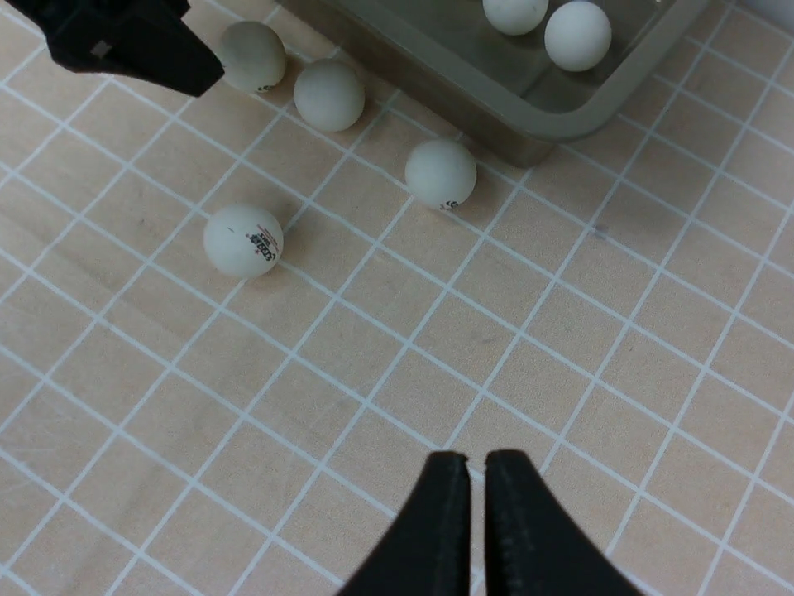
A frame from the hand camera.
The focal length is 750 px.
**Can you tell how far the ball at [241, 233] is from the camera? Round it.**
38 cm

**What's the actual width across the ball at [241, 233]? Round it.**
4 cm

